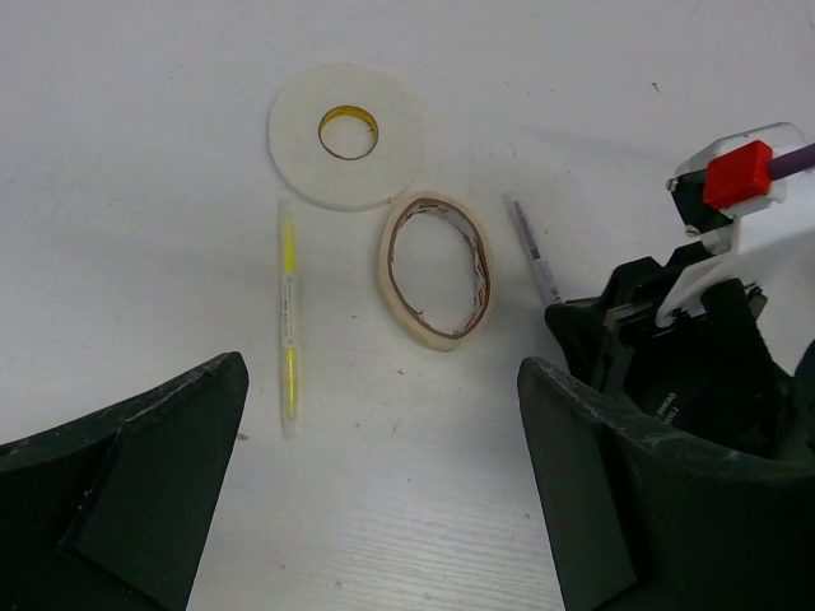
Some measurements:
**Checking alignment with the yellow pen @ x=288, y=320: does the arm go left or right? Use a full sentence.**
With the gripper as reference, the yellow pen @ x=288, y=320 sits to the left.

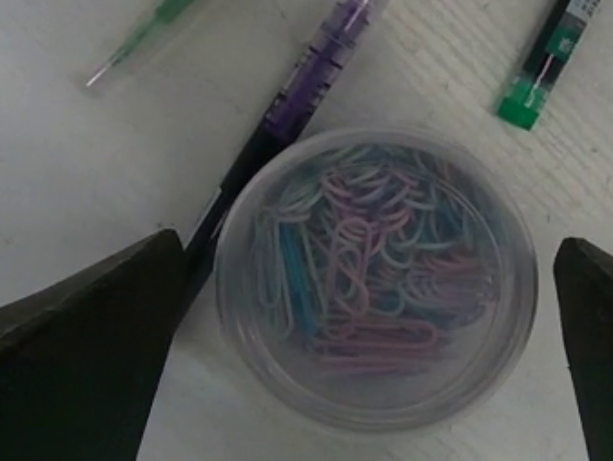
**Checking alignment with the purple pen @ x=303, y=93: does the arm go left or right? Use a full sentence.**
With the gripper as reference, the purple pen @ x=303, y=93 sits to the left.

